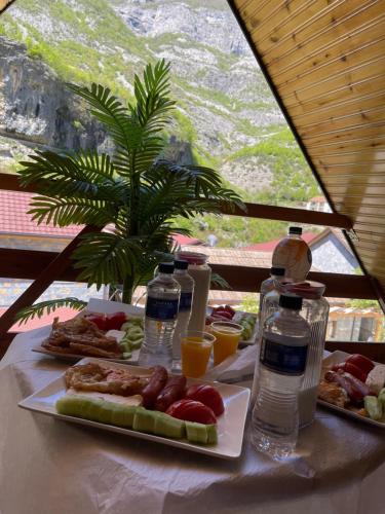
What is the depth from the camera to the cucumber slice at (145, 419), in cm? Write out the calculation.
Edges: (144, 408), (144, 432)
Actual size across the line of sight ≈ 4.1 cm
Apparent size = 432 - 408 = 24 px
Focal length ≈ 440 px
Distance = focal length * actual size / apparent size = 440 * 4.1 / 24 = 75.2 cm
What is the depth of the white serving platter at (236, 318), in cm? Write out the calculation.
Edges: (206, 325), (256, 325)
Actual size across the line of sight ≈ 16.4 cm
Apparent size = 256 - 206 = 50 px
Distance = focal length * actual size / apparent size = 440 * 16.4 / 50 = 144.3 cm
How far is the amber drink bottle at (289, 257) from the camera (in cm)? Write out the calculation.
Edges: (295, 226), (295, 282)
Actual size across the line of sight ≈ 16.0 cm
Apparent size = 282 - 226 = 56 px
Distance = focal length * actual size / apparent size = 440 * 16.0 / 56 = 125.7 cm
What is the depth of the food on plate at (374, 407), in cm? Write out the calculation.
Edges: (373, 395), (373, 419)
Actual size across the line of sight ≈ 5.0 cm
Apparent size = 419 - 395 = 24 px
Distance = focal length * actual size / apparent size = 440 * 5.0 / 24 = 91.7 cm
